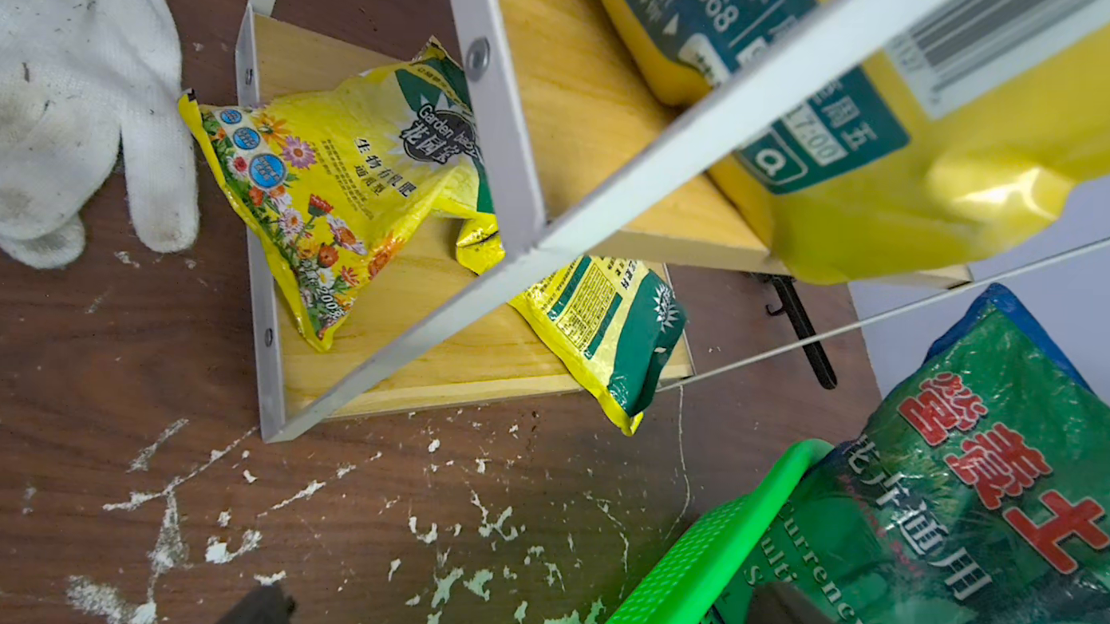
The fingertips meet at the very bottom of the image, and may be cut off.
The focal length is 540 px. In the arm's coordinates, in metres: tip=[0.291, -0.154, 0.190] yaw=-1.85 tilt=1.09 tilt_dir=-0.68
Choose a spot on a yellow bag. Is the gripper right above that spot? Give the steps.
Yellow bag: at (1093, 59)
Spot straight below the gripper: (250, 611)
Offset right in the picture ≈ 0.030 m
Offset up in the picture ≈ 0.064 m
Picture right, in the arm's axes = (cos(yaw), sin(yaw)) = (cos(-1.85), sin(-1.85)) = (-0.276, -0.961)
Picture up, in the arm's axes = (-sin(yaw), cos(yaw)) = (0.961, -0.276)
Move = offset right * picture right + offset up * picture up = 0.030 * (-0.276, -0.961) + 0.064 * (0.961, -0.276) = (0.053, -0.046) m
Target = tip + move = (0.291, -0.154) + (0.053, -0.046) = (0.344, -0.200) m
Length of the move = sqrt(0.053^2 + (-0.046)^2) = 0.070 m
Lined up (within 0.02 m)? 0.070 >= 0.02, so no
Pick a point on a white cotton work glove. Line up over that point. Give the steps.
White cotton work glove: at (29, 49)
Spot straight below the gripper: (250, 611)
Offset right in the picture ≈ -0.133 m
Offset up in the picture ≈ 0.193 m
Picture right, in the arm's axes = (cos(yaw), sin(yaw)) = (cos(-1.85), sin(-1.85)) = (-0.276, -0.961)
Picture up, in the arm's axes = (-sin(yaw), cos(yaw)) = (0.961, -0.276)
Move = offset right * picture right + offset up * picture up = -0.133 * (-0.276, -0.961) + 0.193 * (0.961, -0.276) = (0.222, 0.075) m
Target = tip + move = (0.291, -0.154) + (0.222, 0.075) = (0.513, -0.079) m
Length of the move = sqrt(0.222^2 + 0.075^2) = 0.234 m
Lined up to begin with (within 0.02 m)? 0.234 >= 0.02, so no
